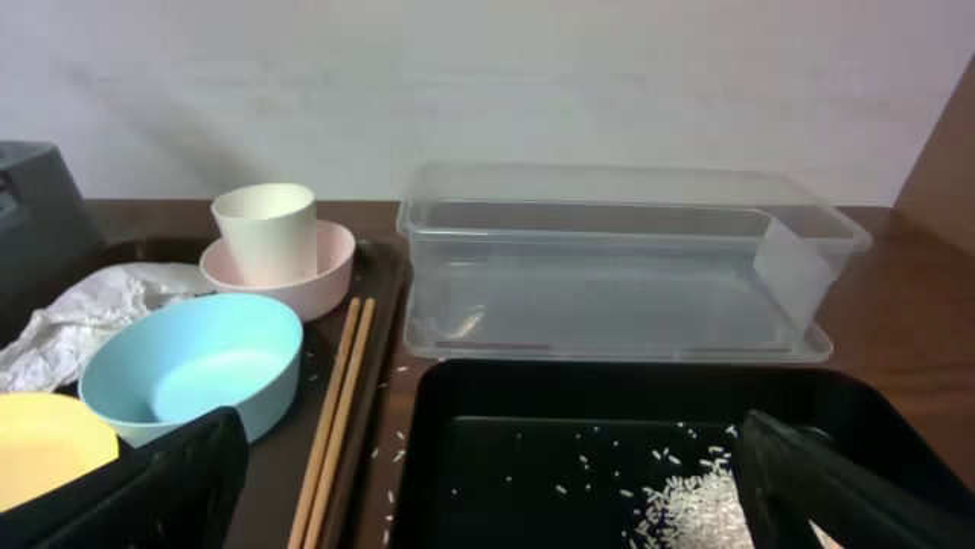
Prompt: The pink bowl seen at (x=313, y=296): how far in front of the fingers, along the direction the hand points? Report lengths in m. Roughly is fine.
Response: approximately 0.27 metres

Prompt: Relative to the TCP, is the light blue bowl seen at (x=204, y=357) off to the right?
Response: no

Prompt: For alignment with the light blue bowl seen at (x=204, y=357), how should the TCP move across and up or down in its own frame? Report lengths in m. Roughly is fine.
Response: 0.19 metres left / 0.12 metres down

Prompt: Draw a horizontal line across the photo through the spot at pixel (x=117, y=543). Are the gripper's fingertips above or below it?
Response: above

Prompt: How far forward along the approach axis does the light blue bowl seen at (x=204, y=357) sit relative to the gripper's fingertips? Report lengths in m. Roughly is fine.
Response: approximately 0.21 metres

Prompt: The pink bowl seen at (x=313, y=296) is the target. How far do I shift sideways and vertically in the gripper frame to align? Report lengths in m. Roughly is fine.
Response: 0.13 metres left / 0.10 metres down

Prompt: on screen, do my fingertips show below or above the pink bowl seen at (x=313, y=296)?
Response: below

